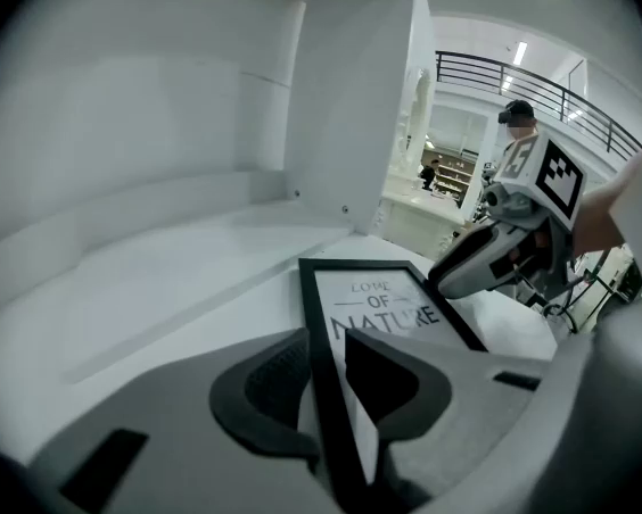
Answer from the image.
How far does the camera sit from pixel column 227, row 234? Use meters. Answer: The camera is separated from pixel column 227, row 234 by 0.216 m.
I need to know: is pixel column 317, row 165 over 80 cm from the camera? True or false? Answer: False
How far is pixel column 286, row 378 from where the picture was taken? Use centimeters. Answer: Pixel column 286, row 378 appears at a camera distance of 8.2 cm.
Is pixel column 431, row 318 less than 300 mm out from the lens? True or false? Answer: True
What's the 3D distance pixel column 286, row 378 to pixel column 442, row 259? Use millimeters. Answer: Measured in 3D, the distance from pixel column 286, row 378 to pixel column 442, row 259 is 199 mm.
